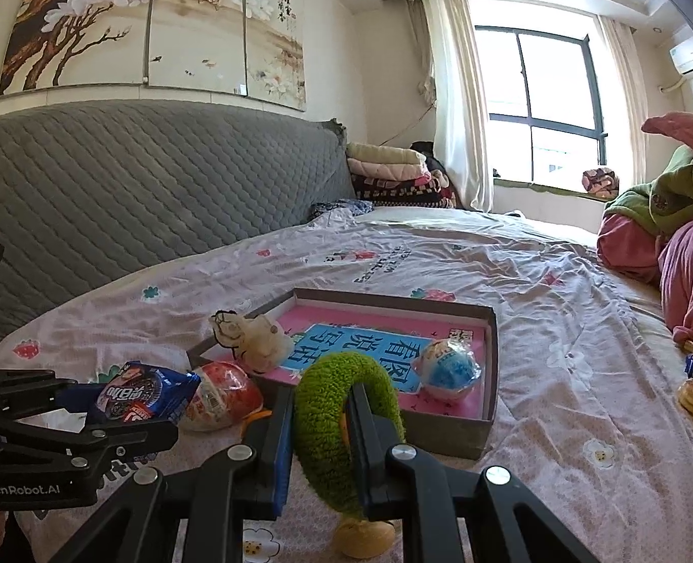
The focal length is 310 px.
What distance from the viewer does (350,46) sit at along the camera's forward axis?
7.713 ft

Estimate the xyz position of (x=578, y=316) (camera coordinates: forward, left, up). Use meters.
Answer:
(0.394, -0.374, -0.044)

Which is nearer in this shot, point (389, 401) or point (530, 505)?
point (530, 505)

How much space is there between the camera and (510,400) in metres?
0.25

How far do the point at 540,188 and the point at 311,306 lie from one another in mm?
2763

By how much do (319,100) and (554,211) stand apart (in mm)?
2186

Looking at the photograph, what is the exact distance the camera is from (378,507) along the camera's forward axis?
58mm

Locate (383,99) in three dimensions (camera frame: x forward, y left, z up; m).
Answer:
(2.587, -0.381, 1.742)

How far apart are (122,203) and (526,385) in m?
0.95

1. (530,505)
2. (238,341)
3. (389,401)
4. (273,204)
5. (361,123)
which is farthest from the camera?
(361,123)

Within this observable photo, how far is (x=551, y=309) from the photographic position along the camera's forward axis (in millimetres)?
425

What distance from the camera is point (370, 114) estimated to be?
2.68 m

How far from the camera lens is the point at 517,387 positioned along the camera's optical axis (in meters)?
0.26

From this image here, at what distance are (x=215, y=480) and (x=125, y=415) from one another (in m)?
0.11

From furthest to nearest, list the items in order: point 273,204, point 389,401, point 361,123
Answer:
point 361,123 > point 273,204 > point 389,401

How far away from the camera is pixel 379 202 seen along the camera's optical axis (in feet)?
6.60

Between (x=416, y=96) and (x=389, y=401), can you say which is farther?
(x=416, y=96)

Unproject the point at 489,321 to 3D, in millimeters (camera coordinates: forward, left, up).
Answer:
(368, -185, -47)

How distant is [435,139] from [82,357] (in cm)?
281.6

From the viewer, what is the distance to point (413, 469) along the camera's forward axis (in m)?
0.06

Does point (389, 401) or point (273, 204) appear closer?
point (389, 401)

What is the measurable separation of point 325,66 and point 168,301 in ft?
7.60

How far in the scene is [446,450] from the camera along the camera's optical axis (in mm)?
196
